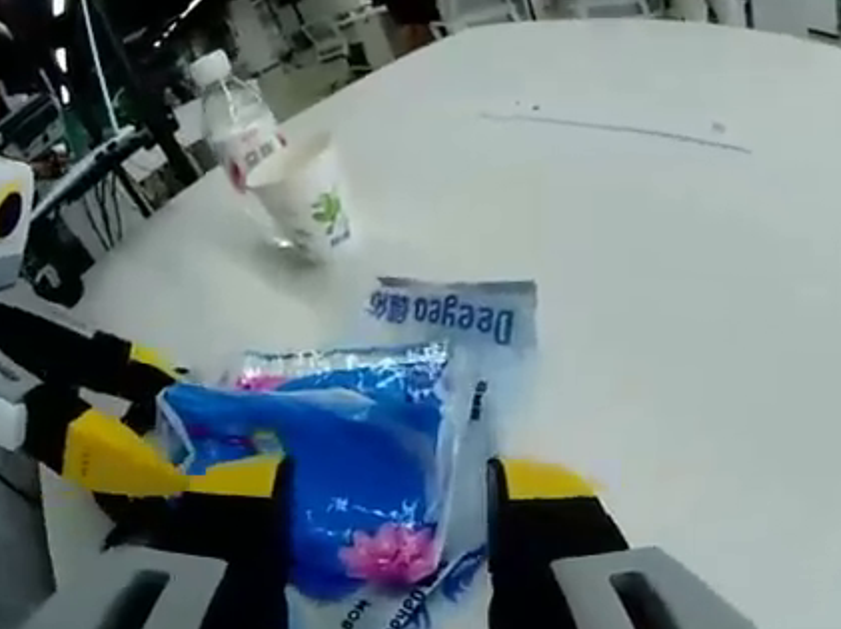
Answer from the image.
In reality, the paper cup is 5.7 cm wide.
The estimated depth of the paper cup from the camera is 27.2 cm.
